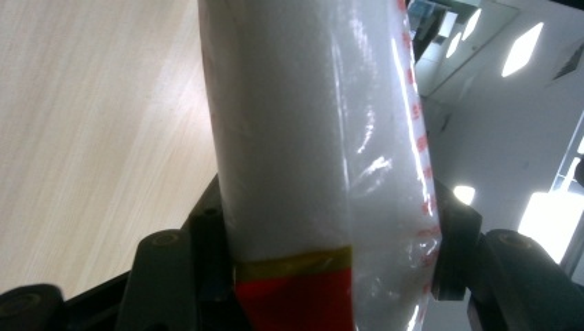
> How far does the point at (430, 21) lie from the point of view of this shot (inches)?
153.7
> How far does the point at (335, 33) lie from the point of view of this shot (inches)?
2.5
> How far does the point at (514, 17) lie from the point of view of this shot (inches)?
144.5
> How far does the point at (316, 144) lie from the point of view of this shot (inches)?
2.6
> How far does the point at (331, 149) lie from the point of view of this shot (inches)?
2.6
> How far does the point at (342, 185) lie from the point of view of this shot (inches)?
2.7
